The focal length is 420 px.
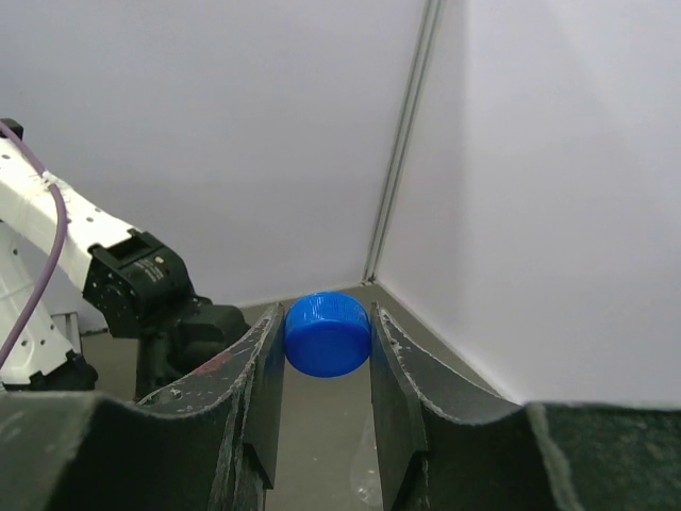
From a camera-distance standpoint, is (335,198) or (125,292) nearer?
(125,292)

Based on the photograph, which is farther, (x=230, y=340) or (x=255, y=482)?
(x=230, y=340)

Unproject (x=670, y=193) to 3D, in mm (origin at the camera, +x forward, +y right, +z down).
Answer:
(604, 484, -96)

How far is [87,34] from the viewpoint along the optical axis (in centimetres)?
63.0

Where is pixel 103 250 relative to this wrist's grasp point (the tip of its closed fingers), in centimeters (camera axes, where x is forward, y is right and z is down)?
(23.5, -21.6, -2.8)

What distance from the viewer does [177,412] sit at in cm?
6.4

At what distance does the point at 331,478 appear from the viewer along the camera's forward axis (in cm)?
61.5

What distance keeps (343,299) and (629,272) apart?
700 millimetres

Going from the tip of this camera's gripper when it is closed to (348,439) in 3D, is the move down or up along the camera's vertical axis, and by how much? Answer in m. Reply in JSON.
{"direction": "down", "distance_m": 0.276}

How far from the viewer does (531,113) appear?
76.9cm

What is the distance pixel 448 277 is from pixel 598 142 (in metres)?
0.420

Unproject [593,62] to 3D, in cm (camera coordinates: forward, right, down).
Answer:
(66.9, 41.0, -31.9)

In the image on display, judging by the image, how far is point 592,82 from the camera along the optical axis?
0.674 meters

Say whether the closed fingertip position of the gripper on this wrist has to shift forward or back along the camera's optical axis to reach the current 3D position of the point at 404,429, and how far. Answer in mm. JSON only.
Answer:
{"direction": "back", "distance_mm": 69}

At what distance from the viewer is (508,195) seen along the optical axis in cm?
82.9

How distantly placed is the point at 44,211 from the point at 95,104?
36.9cm

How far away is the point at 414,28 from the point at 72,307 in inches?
36.50

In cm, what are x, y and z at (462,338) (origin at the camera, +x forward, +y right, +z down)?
(96.1, 28.2, 18.2)

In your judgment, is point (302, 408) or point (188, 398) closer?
point (188, 398)

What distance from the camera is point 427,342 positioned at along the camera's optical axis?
960mm

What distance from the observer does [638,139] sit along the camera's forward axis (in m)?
0.630

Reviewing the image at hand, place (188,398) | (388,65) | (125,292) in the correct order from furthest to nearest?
(388,65)
(125,292)
(188,398)

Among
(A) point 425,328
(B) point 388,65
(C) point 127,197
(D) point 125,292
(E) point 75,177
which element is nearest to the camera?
(D) point 125,292

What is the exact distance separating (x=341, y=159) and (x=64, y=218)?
2.218ft

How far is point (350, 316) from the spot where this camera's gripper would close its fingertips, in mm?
18

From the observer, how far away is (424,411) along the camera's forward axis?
6.6 centimetres

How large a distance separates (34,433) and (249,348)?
0.235ft
